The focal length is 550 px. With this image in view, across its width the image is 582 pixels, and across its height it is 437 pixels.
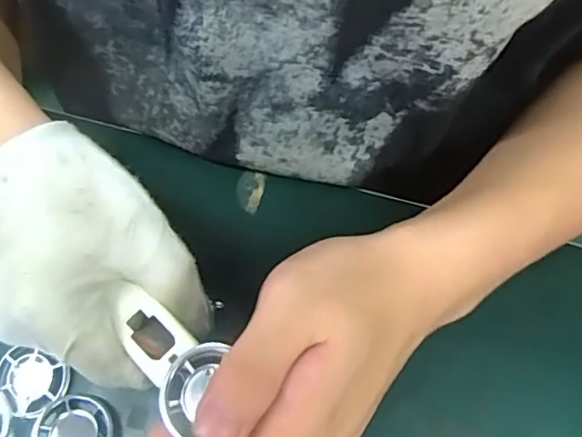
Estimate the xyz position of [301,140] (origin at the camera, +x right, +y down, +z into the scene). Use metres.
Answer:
(0.004, -0.043, 0.311)

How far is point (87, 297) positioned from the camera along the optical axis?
202 millimetres

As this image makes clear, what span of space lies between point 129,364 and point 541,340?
0.214 metres

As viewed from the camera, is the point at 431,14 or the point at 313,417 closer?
the point at 313,417

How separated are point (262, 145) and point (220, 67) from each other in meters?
0.060

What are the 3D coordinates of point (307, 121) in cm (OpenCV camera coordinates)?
(0.8, -5.3, 30.4)

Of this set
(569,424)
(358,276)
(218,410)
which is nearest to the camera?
(218,410)

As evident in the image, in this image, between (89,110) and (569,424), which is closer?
(569,424)

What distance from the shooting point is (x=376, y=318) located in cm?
21.2

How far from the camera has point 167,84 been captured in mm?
295

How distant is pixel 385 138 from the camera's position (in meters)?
0.318

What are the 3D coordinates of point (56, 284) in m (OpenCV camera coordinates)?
(-0.086, 0.024, 0.193)

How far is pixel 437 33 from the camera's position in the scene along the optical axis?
9.16 inches

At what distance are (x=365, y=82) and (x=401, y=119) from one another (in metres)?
0.037

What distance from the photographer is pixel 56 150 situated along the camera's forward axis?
8.28 inches

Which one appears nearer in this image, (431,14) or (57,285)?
(57,285)

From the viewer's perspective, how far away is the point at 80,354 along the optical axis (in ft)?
0.661

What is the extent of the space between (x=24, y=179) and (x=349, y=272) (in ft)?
0.427

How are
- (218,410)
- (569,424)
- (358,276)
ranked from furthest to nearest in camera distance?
(569,424) → (358,276) → (218,410)

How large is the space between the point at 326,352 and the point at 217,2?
6.02 inches

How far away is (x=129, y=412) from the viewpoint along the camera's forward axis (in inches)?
10.97

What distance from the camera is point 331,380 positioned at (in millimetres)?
198

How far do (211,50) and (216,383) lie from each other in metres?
0.152
